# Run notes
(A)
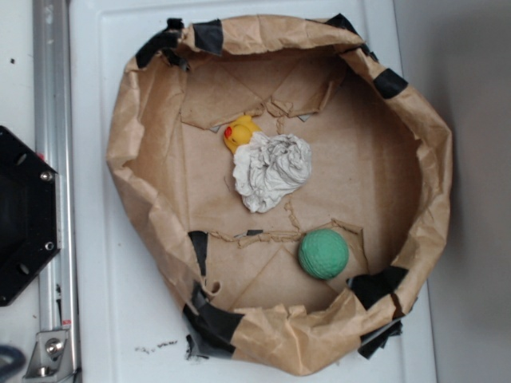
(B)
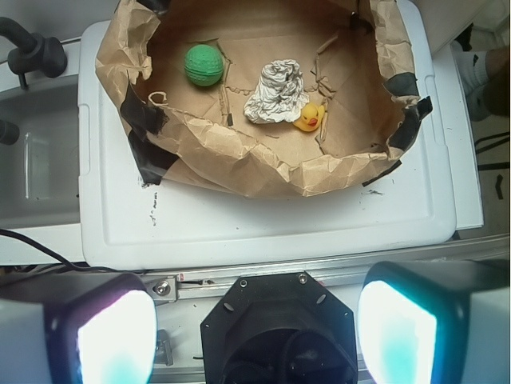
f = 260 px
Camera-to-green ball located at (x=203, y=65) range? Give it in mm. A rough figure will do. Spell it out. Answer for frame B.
two hundred fifty-nine millimetres
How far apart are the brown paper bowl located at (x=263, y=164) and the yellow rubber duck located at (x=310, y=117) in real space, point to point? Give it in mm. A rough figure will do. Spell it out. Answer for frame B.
one hundred thirty-one millimetres
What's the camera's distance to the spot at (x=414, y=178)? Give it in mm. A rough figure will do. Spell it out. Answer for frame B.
two hundred seventy-nine millimetres
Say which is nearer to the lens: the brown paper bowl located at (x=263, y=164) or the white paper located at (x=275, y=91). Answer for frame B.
the brown paper bowl
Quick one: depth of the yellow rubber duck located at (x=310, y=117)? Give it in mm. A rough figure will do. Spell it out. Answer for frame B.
two hundred sixty-nine millimetres
